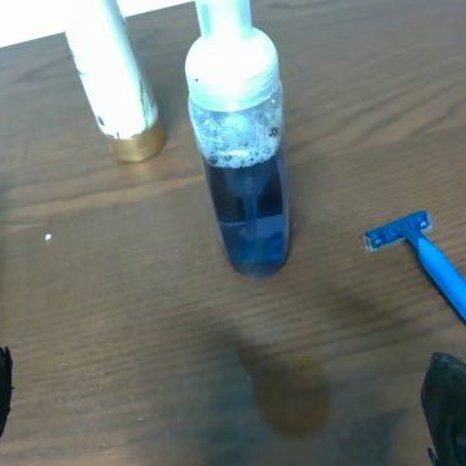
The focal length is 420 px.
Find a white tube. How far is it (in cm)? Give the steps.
Pixel: (109, 71)
Edge pixels: (85, 89), (140, 68)
Apparent span = √((140 - 85)² + (89 - 68)²) = 59 px
True span ≈ 4.3 cm
Depth = focal length × true span / apparent span = 420 × 4.3 / 59 = 30.6 cm
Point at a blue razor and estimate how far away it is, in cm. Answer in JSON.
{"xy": [465, 304], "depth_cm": 21.2}
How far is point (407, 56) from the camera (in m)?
0.386
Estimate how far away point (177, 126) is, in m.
0.370
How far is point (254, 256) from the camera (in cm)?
24.2
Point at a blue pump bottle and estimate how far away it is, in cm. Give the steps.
Pixel: (242, 154)
Edge pixels: (197, 141), (281, 133)
Apparent span = √((281 - 197)² + (141 - 133)²) = 84 px
True span ≈ 3.8 cm
Depth = focal length × true span / apparent span = 420 × 3.8 / 84 = 19.0 cm
